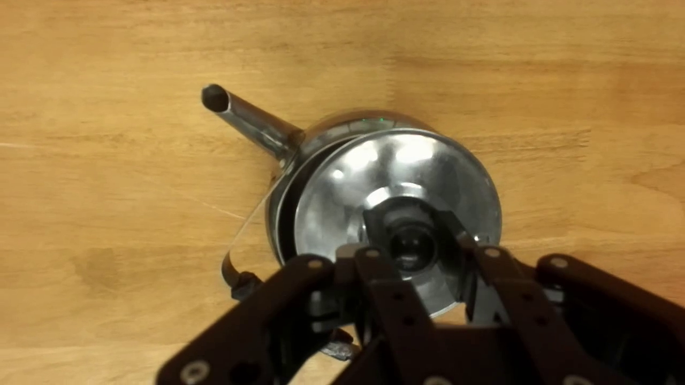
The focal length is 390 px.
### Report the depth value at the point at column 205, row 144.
roughly 0.246 m

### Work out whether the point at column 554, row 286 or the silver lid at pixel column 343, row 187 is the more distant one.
the silver lid at pixel column 343, row 187

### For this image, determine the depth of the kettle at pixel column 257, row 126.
roughly 0.183 m

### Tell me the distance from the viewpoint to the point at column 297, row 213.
roughly 0.175 m

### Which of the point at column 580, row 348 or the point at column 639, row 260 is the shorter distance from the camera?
the point at column 580, row 348

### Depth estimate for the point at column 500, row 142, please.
roughly 0.251 m

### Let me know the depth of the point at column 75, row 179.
roughly 0.249 m

